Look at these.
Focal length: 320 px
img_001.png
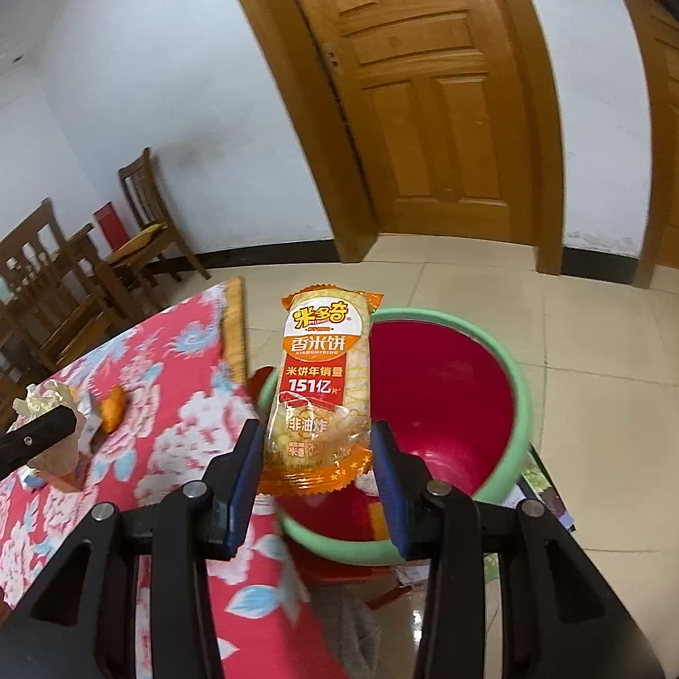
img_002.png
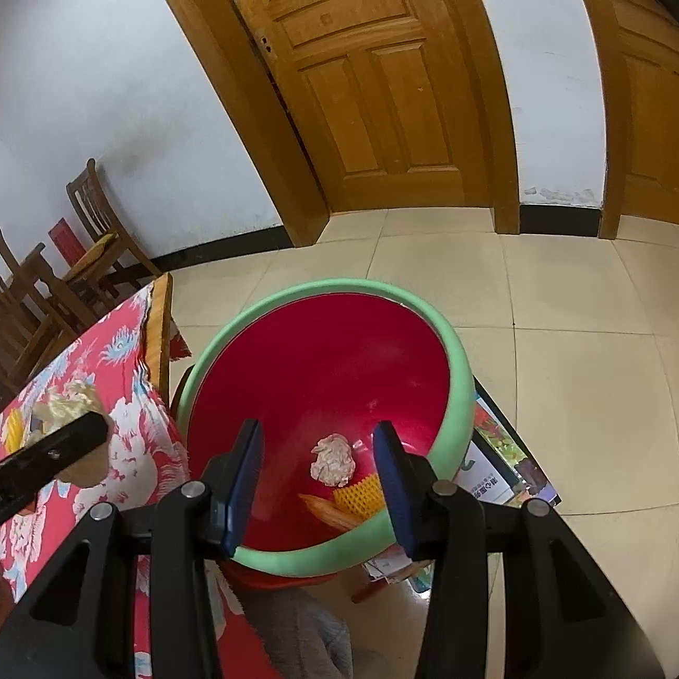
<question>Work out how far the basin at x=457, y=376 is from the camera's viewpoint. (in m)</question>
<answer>0.17</answer>
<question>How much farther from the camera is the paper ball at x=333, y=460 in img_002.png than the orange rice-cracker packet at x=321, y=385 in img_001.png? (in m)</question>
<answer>0.28</answer>
